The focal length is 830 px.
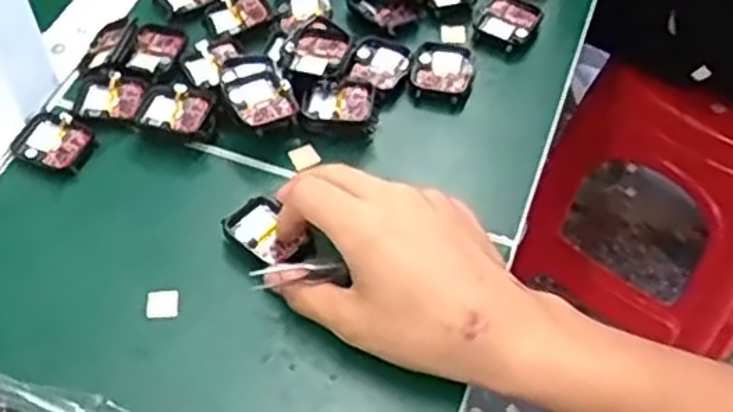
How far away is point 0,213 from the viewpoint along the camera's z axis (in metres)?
0.459

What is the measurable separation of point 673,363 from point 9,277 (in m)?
0.342

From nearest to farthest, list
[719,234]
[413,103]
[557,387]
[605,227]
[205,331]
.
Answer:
[557,387]
[205,331]
[413,103]
[719,234]
[605,227]

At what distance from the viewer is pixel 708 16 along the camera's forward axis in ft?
2.968

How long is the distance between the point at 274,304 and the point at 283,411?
2.30 inches

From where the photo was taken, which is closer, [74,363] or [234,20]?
[74,363]

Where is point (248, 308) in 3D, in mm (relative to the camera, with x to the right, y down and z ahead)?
(-63, 54, 433)

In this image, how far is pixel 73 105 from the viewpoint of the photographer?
0.505 m

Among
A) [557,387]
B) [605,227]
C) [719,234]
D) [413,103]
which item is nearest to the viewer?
[557,387]

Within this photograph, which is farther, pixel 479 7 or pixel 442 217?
pixel 479 7

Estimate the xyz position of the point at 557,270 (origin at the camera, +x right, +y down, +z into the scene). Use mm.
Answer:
(278, 96, 1248)

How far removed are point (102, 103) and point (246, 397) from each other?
0.214 metres

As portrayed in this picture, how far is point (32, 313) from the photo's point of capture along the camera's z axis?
42.1 centimetres

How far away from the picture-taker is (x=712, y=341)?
1.176 m

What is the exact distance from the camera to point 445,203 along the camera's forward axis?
415 millimetres

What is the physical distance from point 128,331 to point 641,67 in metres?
0.731

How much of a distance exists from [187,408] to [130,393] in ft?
0.097

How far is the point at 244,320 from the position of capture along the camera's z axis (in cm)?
43.0

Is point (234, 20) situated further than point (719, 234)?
No

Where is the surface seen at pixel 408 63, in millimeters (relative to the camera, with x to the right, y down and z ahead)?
(25, -91, 538)

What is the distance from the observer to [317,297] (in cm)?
40.9

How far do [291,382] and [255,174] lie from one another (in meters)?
0.135

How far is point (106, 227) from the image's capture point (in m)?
0.454
